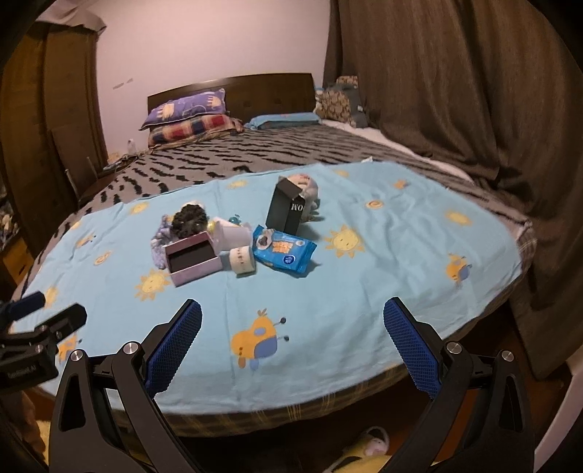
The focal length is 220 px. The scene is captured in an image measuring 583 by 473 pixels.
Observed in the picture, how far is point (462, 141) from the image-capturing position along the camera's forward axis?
0.729 m

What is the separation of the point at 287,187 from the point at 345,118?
1.550m

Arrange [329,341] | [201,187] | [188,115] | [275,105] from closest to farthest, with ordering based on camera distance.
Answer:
1. [329,341]
2. [201,187]
3. [188,115]
4. [275,105]

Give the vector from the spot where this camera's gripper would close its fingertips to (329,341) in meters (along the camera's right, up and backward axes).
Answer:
(0.038, -0.066, -0.078)

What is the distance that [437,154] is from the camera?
2.809ft

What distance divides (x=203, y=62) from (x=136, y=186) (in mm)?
1453

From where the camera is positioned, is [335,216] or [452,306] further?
[335,216]

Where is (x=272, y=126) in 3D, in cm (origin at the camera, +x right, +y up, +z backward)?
(-13.0, 82.7, -149.6)

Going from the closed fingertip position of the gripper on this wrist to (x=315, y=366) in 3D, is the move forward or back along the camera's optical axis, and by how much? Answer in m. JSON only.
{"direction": "forward", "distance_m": 0.068}

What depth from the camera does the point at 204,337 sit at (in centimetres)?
20.9

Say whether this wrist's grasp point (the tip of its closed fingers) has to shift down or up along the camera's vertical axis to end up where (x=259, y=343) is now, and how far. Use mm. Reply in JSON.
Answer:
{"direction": "down", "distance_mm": 67}

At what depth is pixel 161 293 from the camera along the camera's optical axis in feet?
0.860

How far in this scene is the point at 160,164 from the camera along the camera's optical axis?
98.7 centimetres

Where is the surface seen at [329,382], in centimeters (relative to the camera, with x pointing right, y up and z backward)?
(4.0, -14.7, -19.4)

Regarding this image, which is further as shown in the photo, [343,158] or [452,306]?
[343,158]

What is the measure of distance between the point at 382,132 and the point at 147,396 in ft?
4.972

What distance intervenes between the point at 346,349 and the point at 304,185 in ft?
0.978

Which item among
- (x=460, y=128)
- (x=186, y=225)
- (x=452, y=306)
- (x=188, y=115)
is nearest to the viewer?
(x=452, y=306)

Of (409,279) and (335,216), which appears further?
(335,216)

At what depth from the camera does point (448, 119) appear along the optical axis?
0.741 meters

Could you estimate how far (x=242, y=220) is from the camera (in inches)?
15.95

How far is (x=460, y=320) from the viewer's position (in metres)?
0.229

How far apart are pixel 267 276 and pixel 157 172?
35.76 inches

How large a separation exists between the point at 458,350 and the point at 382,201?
41.7 centimetres

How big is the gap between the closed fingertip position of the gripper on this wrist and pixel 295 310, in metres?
0.110

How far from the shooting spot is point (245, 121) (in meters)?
1.683

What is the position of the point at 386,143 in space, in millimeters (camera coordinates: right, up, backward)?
(525, 527, -1073)
